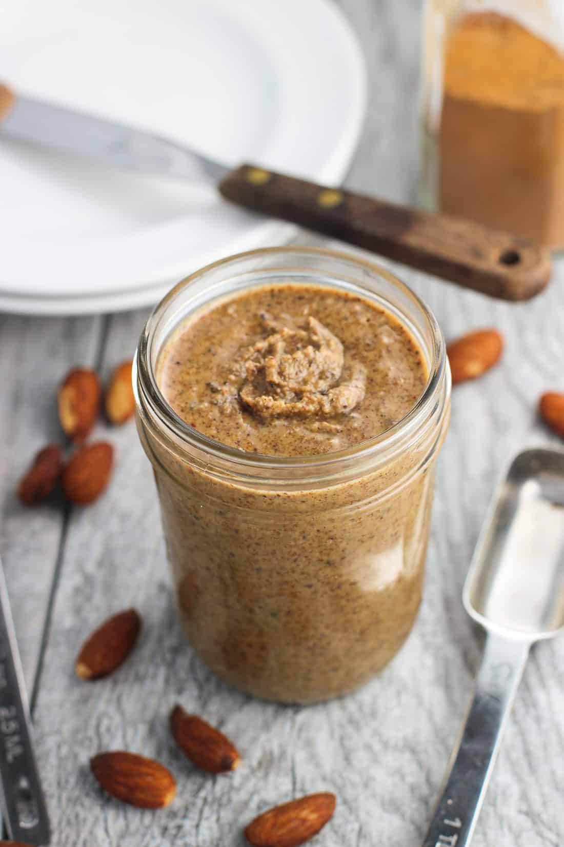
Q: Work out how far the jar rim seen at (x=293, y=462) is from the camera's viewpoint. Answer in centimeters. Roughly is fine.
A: Approx. 35 cm.
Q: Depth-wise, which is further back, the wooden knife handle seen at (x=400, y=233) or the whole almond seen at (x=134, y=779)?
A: The wooden knife handle.
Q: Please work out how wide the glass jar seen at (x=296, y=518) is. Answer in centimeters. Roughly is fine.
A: Approx. 7 cm.
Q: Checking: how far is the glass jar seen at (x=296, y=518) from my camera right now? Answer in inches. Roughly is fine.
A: Approx. 14 in.
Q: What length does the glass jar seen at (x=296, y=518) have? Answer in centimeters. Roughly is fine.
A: Approx. 11 cm.
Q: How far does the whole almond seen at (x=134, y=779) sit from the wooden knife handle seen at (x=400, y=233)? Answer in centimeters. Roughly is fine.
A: Approx. 19 cm.
